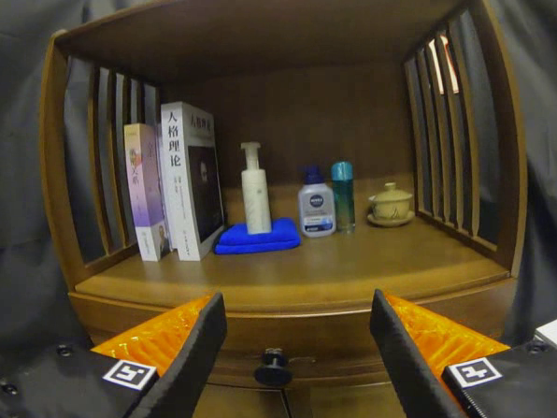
[request] Measured from the camera, is the wooden drawer at (295, 361) farther than the brown wooden cabinet at (286, 202)?
[reply] No
[request] From where this photo was taken, how far away is the thin pale-purple book at (146, 193)?
[reply] 42.6 centimeters
[request] Does the folded blue cloth at (258, 237) or the tabletop at (295, 277) sit farther from the camera?
[reply] The folded blue cloth
[request] I'd like the distance from the camera to the dark cover at (198, 175).
[reply] 47.4 centimeters
[request] The saucer at (392, 223): more than 27 centimeters from the lens or not?
[reply] Yes
[request] i need the depth for the point at (177, 191)
[reply] 43.3 centimeters
[request] I'm wondering how far the tabletop at (295, 277) is from the point at (250, 181).
[reply] 21.9 centimeters
[request] Depth to the slim teal bottle at (342, 195), please.
[reply] 51.8 centimeters
